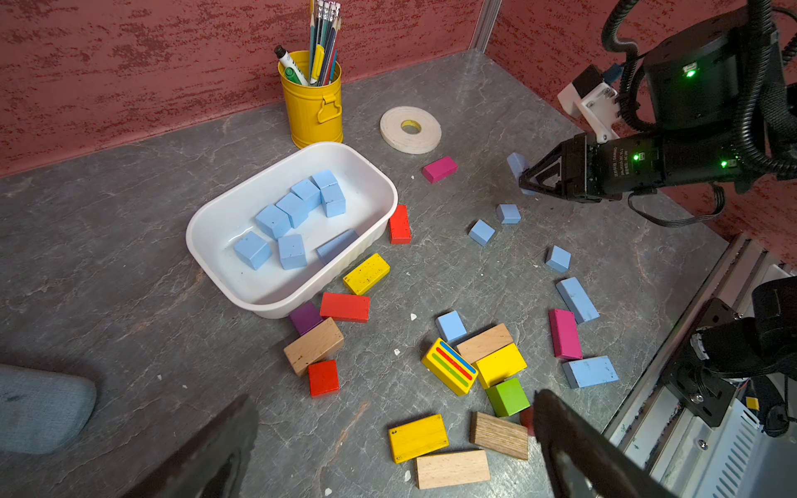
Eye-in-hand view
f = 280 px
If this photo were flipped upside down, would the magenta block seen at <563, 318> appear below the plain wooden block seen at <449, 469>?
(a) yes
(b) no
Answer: a
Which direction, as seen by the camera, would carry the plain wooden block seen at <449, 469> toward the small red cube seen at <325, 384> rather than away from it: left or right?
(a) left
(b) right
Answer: a
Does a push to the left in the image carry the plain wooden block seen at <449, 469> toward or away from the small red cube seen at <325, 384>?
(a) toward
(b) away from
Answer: a
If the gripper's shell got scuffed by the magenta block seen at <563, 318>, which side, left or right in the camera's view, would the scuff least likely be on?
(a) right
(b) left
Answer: b
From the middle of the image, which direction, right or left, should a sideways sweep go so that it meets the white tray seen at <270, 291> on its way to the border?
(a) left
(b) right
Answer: a
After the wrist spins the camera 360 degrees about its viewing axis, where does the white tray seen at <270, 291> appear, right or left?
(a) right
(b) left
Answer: b
